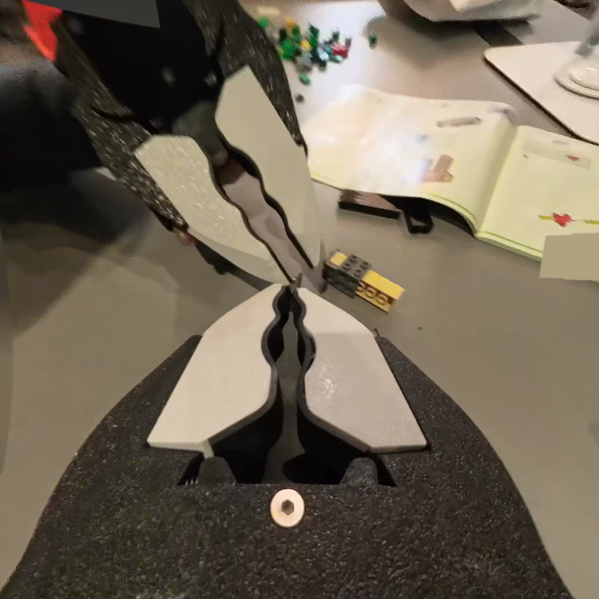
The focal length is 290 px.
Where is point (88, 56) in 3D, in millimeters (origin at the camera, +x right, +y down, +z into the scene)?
(-91, -103, 123)

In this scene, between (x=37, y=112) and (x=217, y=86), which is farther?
(x=37, y=112)

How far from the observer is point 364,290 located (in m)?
0.186

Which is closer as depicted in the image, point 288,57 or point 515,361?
point 515,361

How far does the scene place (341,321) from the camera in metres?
0.102

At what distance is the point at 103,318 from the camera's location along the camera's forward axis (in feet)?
0.592

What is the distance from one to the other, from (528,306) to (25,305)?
1.093 feet

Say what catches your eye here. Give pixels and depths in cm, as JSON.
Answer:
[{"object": "yellow-and-black brick block", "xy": [362, 279], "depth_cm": 17.8}]

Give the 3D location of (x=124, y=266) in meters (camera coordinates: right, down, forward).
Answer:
(-0.127, -0.023, 0.204)

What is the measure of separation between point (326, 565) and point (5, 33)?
3350mm

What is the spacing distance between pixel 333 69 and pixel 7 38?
287.4 centimetres

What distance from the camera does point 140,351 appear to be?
0.556 ft

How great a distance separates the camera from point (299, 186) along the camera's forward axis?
0.449 ft

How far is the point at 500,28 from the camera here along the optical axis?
17.74 inches

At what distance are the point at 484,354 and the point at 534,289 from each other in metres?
0.068

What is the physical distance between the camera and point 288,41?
15.99 inches

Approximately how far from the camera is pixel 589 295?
0.198m
